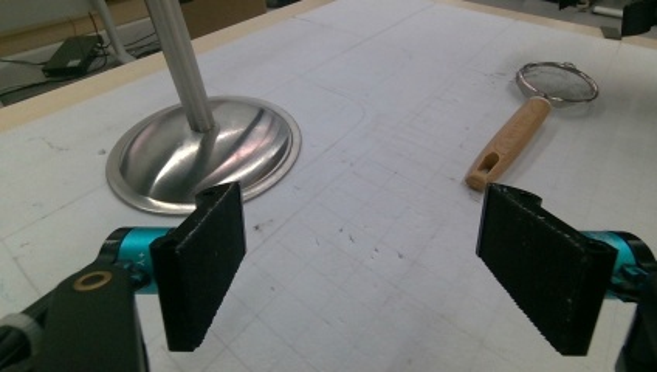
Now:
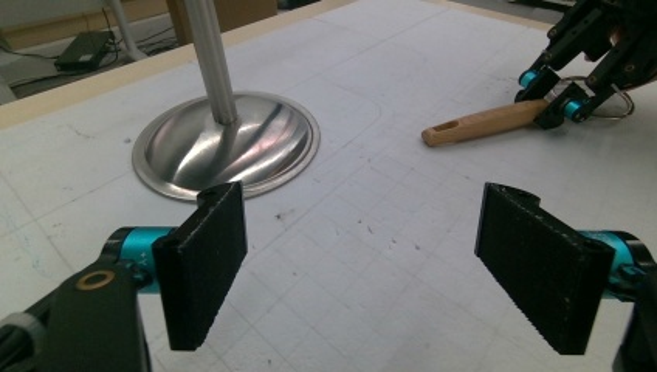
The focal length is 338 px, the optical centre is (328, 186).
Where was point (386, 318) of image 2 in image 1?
[367, 333]
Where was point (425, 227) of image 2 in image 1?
[408, 233]
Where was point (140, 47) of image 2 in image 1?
[129, 50]
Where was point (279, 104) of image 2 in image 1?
[261, 109]
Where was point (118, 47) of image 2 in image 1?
[107, 51]
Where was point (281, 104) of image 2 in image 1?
[262, 109]
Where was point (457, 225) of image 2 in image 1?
[442, 230]
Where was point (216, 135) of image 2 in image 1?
[193, 144]
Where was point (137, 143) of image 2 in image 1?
[111, 154]
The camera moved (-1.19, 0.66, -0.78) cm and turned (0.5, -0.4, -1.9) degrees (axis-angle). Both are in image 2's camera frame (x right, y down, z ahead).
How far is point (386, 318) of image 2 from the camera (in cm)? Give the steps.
In image 1: (367, 333)
Lens distortion: small
Without the rotation = (367, 333) rotated by (-0.5, 0.4, 1.9) degrees = (365, 338)
Shift in x = 365 - 386 = -21 px
Pixels from centre = 365 - 328 = 37 px
Depth = (focal length × move right - pixels from centre × move ahead) / shift = (338 × (-1.19) - 37 × (-0.78)) / (-21) = (-402.22 - (-28.86)) / (-21) = -373.36 / (-21) = 17.8 cm
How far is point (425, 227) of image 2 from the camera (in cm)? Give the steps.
In image 1: (408, 233)
Lens distortion: small
Without the rotation = (408, 233) rotated by (-0.5, 0.4, 1.9) degrees = (409, 239)
Shift in x = 409 - 425 = -16 px
Pixels from centre = 409 - 328 = 81 px
Depth = (focal length × move right - pixels from centre × move ahead) / shift = (338 × (-1.19) - 81 × (-0.78)) / (-16) = (-402.22 - (-63.18)) / (-16) = -339.04 / (-16) = 21.2 cm
